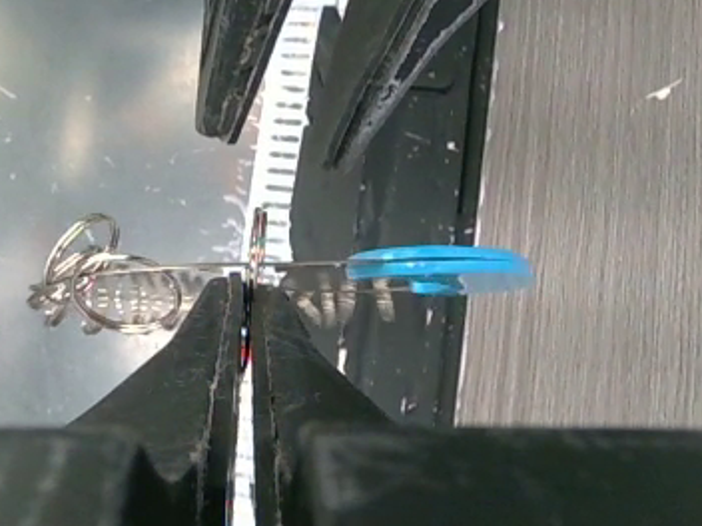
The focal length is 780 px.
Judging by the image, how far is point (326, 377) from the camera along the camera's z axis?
9.8 centimetres

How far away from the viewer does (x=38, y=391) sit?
0.481 metres

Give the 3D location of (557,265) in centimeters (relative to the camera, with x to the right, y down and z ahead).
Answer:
(12.0, 0.1, 47.7)

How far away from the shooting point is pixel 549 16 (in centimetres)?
49.4

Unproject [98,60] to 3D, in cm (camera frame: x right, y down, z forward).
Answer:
(-16.9, -13.6, 50.2)

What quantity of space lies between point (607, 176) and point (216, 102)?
372 millimetres

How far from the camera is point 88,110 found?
499 millimetres

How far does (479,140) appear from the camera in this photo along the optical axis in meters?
0.490

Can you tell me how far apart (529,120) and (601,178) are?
0.178ft

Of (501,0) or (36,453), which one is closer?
(36,453)

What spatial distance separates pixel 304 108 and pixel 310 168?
40 mm

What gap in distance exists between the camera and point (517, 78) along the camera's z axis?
0.491 m

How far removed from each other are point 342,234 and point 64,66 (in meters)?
0.220

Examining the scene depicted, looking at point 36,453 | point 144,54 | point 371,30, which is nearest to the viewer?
point 36,453

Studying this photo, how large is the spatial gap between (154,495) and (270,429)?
40mm

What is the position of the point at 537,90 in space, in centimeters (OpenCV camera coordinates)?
(11.3, -10.6, 48.9)

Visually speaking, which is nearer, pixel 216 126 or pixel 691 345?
pixel 216 126

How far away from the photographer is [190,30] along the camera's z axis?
1.648 ft

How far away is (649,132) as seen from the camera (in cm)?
48.3

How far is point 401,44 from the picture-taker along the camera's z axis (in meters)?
0.146

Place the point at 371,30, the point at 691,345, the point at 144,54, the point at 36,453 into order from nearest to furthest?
the point at 36,453
the point at 371,30
the point at 691,345
the point at 144,54

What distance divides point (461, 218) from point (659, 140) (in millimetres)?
125
